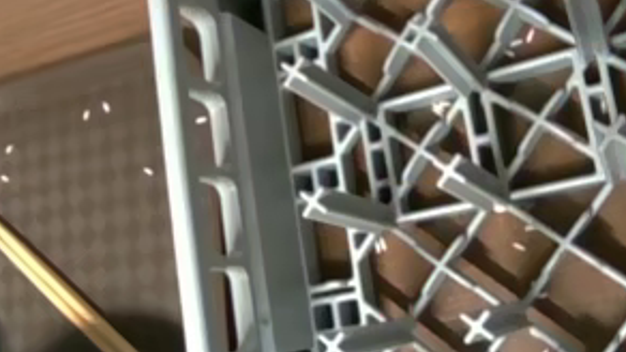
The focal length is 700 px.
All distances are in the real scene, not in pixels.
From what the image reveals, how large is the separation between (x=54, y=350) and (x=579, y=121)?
328 mm

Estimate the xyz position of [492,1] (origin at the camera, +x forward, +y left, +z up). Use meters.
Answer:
(0.323, -0.081, 0.079)

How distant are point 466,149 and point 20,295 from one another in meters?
0.299

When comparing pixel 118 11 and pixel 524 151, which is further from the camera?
pixel 118 11

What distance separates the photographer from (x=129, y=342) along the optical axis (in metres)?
0.398

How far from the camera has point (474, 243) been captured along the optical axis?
1.051ft

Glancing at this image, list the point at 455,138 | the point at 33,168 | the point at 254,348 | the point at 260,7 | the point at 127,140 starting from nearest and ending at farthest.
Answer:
the point at 254,348, the point at 455,138, the point at 260,7, the point at 127,140, the point at 33,168

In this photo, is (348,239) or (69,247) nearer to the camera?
(348,239)

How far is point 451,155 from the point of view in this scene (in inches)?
12.76

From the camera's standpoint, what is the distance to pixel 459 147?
0.324m

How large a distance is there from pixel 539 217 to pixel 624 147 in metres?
0.064

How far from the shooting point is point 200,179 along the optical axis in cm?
29.2

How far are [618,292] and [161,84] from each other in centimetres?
20.9

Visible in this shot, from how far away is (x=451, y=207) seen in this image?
315 millimetres

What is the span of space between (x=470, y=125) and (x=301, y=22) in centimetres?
11.3

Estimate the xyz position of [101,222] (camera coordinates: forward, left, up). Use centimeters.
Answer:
(42.0, 12.8, -2.8)

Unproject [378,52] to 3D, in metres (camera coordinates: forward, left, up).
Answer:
(0.354, -0.033, 0.061)

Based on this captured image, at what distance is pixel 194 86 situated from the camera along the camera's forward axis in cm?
30.3

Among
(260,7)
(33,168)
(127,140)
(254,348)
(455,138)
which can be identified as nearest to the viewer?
(254,348)

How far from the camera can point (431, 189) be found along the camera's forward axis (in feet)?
1.067

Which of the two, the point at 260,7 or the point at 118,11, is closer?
the point at 260,7

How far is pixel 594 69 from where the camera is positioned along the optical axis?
29.8 centimetres

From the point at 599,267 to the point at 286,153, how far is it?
15.6 cm
